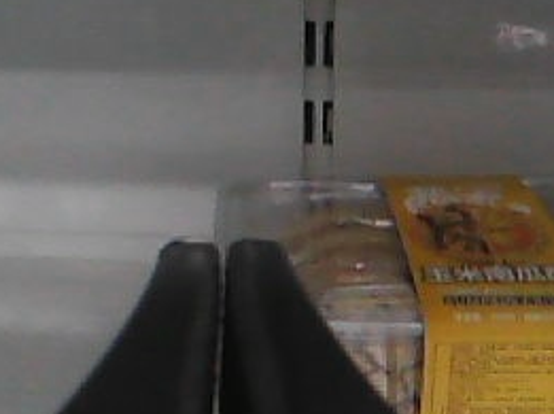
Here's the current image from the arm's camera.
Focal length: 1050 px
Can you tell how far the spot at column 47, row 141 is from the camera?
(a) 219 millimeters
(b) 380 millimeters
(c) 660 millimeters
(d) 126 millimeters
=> c
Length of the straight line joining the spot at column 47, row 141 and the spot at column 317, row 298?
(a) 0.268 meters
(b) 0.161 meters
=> a
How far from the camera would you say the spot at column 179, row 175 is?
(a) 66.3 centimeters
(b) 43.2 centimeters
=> a
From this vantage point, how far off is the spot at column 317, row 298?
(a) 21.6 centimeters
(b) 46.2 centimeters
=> b
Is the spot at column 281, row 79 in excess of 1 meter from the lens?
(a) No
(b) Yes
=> a
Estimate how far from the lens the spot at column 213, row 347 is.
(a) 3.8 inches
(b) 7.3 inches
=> a
